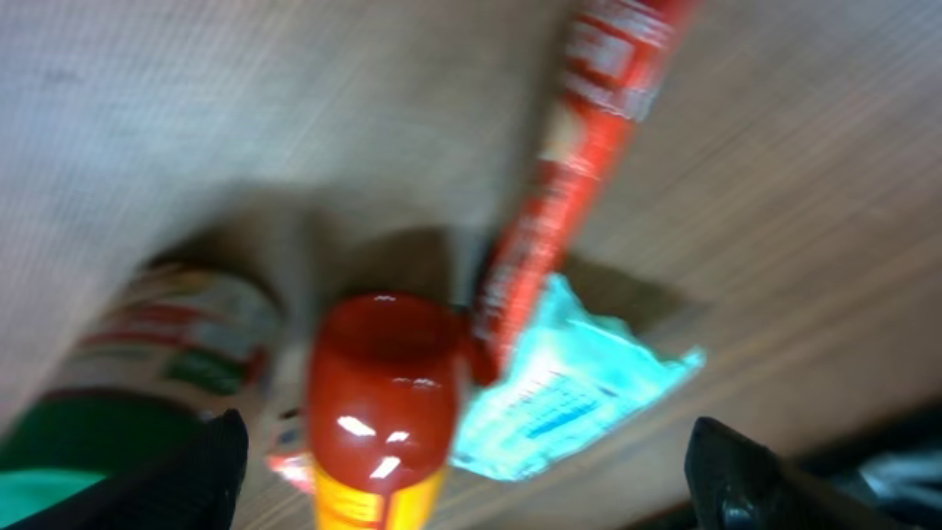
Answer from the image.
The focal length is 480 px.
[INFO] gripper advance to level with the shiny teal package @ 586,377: 8 centimeters
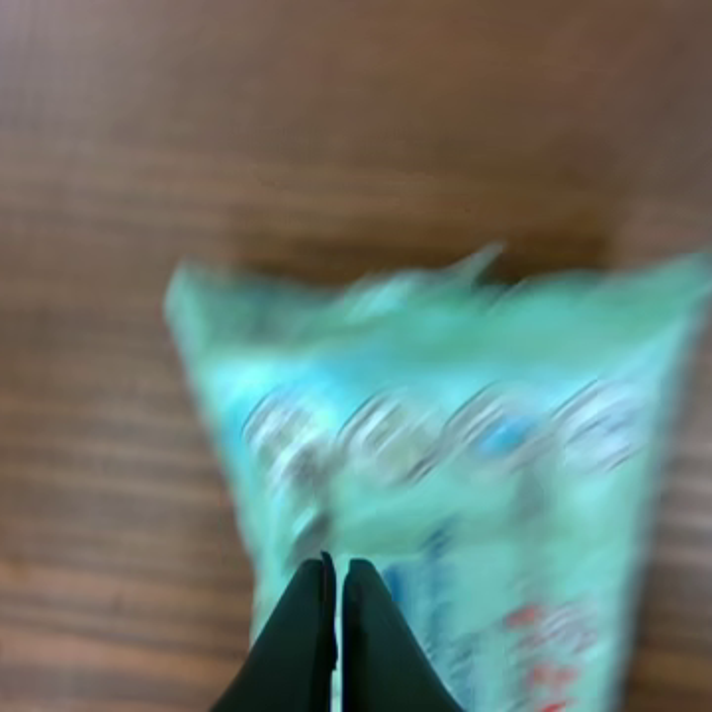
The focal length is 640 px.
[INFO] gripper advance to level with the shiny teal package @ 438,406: 2 centimeters
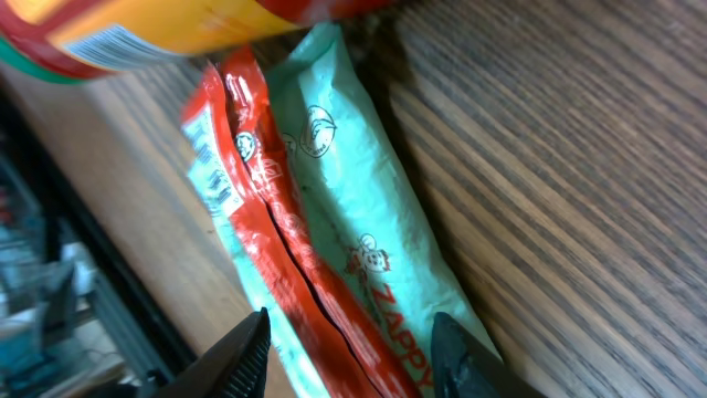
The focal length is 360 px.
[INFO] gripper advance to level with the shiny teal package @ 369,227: 1 centimeter
